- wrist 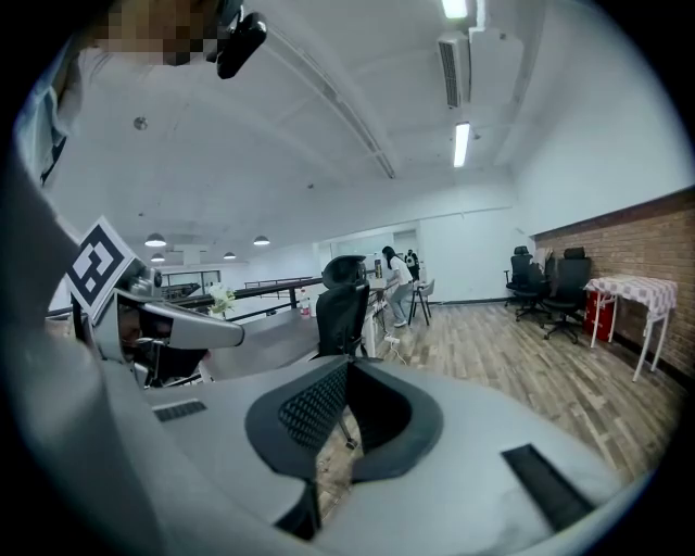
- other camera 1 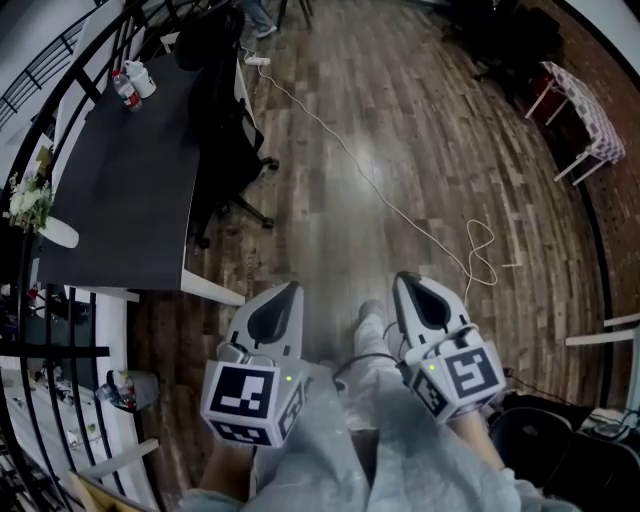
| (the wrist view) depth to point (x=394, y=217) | 3.8 m. |
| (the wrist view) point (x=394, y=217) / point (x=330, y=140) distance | 2.2 m. |
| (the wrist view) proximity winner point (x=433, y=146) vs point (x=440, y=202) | Point (x=433, y=146). |
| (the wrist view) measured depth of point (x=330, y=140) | 2.5 m. |
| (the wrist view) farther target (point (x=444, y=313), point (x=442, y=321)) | Point (x=444, y=313). |
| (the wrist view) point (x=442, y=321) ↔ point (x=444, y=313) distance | 0.5 m. |
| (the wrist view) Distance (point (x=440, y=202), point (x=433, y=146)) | 1.2 m. |
